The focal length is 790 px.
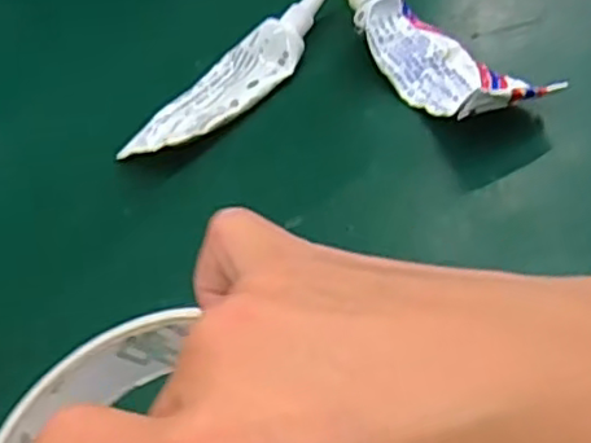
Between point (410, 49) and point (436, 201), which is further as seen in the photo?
point (410, 49)

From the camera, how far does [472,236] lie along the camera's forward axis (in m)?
0.351

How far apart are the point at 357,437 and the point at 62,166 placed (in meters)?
0.305

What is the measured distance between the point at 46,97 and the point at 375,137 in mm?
192

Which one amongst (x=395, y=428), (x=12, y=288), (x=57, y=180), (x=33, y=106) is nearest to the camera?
(x=395, y=428)

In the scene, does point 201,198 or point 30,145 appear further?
point 30,145

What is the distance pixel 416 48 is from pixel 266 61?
0.252 ft

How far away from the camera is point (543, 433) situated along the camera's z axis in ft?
0.445

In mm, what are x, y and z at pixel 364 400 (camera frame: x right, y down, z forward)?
(12, 31, 137)

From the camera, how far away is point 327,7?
41.8 centimetres

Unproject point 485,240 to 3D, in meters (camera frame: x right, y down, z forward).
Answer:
(0.086, 0.008, 0.353)

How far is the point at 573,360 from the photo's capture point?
14.6 centimetres

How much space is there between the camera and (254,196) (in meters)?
0.365

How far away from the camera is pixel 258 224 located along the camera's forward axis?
0.680 feet

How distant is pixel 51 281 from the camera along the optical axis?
0.345m

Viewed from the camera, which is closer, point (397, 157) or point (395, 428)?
point (395, 428)

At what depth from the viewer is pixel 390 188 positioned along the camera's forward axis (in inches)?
14.27

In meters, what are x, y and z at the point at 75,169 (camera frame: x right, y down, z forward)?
(-0.111, -0.026, 0.401)

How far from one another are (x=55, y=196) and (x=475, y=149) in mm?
204

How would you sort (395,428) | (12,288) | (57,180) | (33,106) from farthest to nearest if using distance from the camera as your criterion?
(33,106), (57,180), (12,288), (395,428)

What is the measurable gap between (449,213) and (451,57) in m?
0.091

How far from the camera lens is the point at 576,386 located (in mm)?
142
